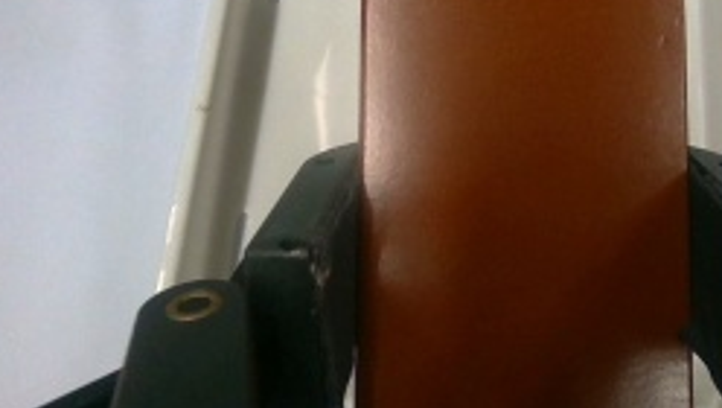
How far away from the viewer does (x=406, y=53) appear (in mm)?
84

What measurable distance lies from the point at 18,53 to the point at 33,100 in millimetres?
18

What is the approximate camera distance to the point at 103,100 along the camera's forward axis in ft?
0.776

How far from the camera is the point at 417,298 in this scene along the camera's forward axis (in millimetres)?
83

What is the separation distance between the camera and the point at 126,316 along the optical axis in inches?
8.89

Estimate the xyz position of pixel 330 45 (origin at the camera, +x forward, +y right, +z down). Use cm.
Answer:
(24.6, -1.1, -6.2)

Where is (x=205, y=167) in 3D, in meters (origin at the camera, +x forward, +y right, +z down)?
(0.207, -0.048, -0.012)

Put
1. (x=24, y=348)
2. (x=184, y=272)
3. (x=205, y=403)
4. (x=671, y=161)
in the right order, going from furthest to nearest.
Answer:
(x=24, y=348), (x=184, y=272), (x=671, y=161), (x=205, y=403)

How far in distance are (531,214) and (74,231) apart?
18.8cm

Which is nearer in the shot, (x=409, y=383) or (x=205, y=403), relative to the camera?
(x=205, y=403)

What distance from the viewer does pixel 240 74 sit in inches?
9.07

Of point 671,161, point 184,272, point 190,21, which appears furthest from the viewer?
point 190,21

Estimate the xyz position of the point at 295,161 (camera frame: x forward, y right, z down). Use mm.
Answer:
(238, -23, -16)

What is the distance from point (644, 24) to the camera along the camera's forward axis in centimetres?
8.0

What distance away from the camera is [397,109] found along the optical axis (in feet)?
0.277

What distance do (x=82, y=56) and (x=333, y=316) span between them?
0.199 m

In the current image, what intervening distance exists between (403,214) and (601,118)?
0.029m

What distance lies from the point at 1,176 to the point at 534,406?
0.683 ft

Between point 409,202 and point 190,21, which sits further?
point 190,21

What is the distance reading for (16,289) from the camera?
0.224m

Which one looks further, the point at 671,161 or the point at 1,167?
the point at 1,167

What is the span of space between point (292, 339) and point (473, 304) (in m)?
0.024

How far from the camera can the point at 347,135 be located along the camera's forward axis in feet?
0.789
